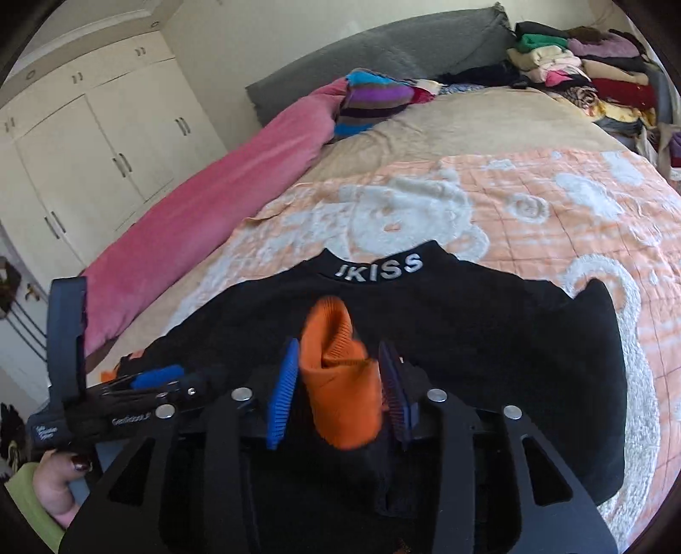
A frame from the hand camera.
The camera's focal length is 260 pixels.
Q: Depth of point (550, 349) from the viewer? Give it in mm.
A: 138 millimeters.
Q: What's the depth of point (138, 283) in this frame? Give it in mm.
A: 526 millimeters.
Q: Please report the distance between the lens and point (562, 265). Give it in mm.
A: 191 millimeters.
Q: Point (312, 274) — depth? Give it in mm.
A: 308 millimeters.
